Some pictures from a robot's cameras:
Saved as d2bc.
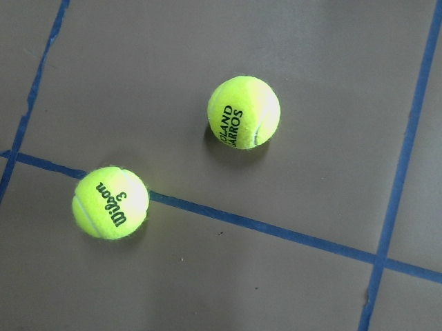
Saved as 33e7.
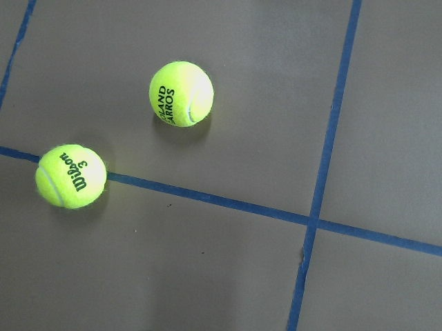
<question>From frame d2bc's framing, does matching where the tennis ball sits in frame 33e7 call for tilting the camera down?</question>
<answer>Yes</answer>
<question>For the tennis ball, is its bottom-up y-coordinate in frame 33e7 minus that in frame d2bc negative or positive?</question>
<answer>Positive</answer>
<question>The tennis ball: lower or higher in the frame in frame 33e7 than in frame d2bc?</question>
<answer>Higher</answer>
